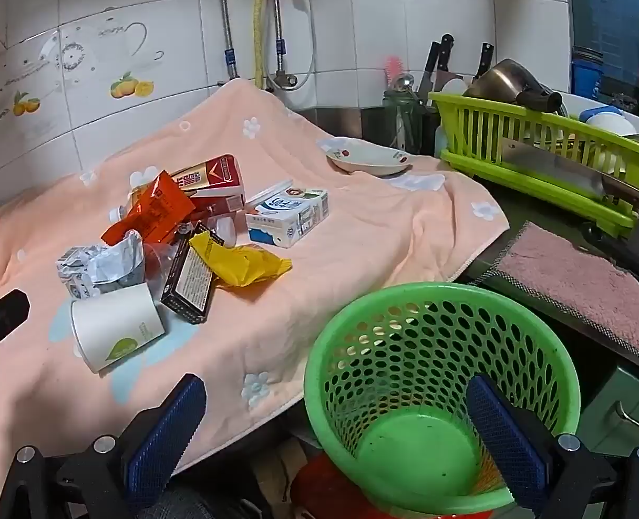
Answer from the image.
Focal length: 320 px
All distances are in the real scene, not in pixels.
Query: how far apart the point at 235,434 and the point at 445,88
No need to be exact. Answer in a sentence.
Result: The distance of the point at 235,434 from the point at 445,88 is about 0.75 m.
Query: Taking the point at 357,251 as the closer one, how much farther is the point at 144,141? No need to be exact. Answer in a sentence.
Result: The point at 144,141 sits deeper in the scene than the point at 357,251, by 0.22 m.
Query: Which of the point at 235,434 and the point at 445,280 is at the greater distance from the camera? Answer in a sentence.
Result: Between the point at 235,434 and the point at 445,280, the object deeper in the scene is the point at 445,280.
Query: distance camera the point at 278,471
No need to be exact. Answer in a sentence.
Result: From the lens, the point at 278,471 is about 0.62 m away.
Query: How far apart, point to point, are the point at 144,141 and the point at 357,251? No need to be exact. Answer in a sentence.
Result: The distance from the point at 144,141 to the point at 357,251 is 0.54 m.
